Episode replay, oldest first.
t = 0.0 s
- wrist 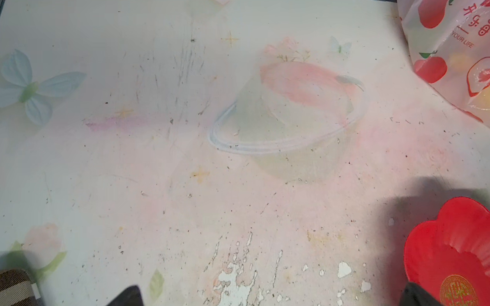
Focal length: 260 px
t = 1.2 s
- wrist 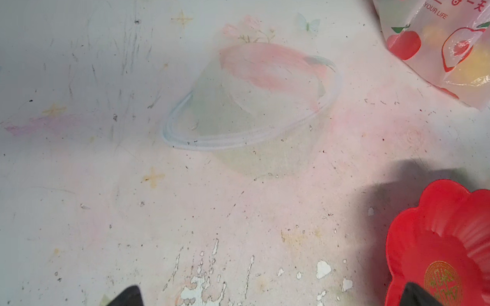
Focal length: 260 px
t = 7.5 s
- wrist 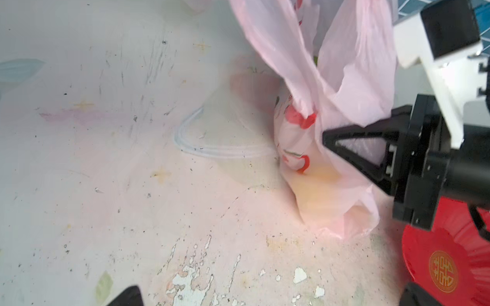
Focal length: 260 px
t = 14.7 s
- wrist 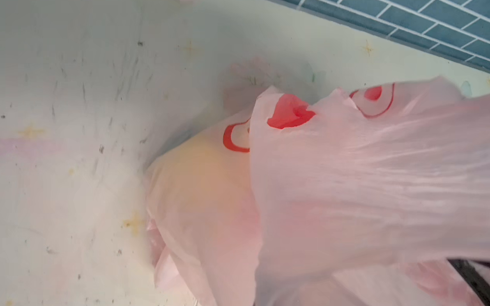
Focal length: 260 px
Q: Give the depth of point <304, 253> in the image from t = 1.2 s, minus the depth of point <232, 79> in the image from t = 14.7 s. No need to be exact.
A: -5 centimetres
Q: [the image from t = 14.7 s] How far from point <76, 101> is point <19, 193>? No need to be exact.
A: around 10 centimetres
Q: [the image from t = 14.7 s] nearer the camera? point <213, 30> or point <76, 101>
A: point <76, 101>
